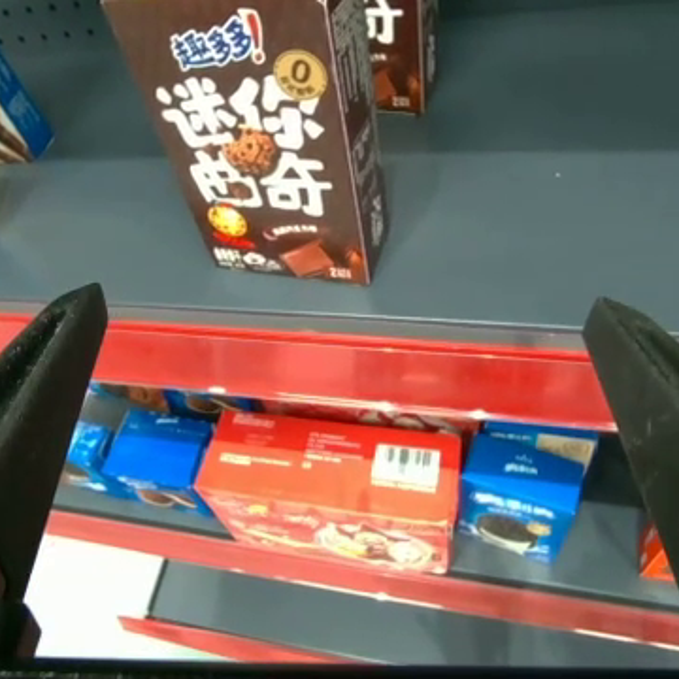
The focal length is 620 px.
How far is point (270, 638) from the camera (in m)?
1.041
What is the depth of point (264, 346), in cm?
31.9
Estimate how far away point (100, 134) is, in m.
0.456
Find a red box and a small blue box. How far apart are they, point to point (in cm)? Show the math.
Red box: pixel (319, 489), depth ≈ 55.2 cm
Small blue box: pixel (519, 493), depth ≈ 53.7 cm
Gap in the image plane ≈ 17.4 cm
Depth gap = 55.2 - 53.7 = 1.5 cm
Total distance = sqrt(gap in the image plane^2 + depth gap^2) = sqrt(17.4^2 + 1.5^2) = 17.5 cm
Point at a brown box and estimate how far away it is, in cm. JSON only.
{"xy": [248, 66], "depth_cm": 23.6}
